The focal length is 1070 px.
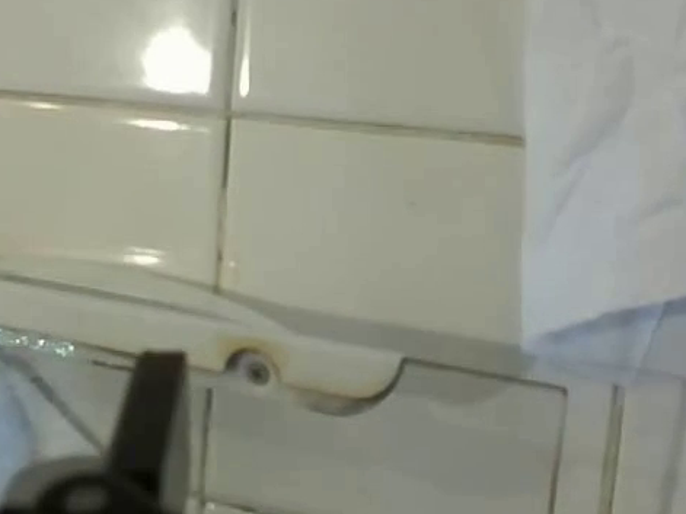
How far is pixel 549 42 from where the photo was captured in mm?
259

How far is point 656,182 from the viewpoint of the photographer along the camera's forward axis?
242 millimetres

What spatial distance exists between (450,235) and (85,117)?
11.5 cm

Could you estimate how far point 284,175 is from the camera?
0.29m

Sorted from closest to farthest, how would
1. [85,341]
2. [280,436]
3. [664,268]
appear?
[664,268], [85,341], [280,436]

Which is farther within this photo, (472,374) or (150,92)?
(150,92)

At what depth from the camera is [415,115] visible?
0.28 meters

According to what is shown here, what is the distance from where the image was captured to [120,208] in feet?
1.03

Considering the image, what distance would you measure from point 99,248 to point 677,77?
0.561ft

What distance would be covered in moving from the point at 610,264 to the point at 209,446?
0.13m

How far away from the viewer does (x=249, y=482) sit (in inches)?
12.21

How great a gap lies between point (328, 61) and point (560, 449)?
0.12 m

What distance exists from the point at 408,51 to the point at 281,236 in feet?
0.20

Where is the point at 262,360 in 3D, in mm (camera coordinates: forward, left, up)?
(264, 20, -26)

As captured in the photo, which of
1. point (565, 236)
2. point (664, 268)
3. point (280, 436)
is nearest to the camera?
point (664, 268)

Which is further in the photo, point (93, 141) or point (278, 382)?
point (93, 141)

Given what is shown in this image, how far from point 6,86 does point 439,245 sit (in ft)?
0.47

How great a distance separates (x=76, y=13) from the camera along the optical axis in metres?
0.31

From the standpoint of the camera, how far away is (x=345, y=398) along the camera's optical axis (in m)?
0.26

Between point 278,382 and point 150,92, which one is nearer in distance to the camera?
point 278,382

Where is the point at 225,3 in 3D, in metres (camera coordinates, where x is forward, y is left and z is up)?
(0.294, 0.033, 0.070)

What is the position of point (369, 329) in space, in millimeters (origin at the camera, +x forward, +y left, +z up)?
(292, -7, -20)

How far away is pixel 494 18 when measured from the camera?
271 millimetres
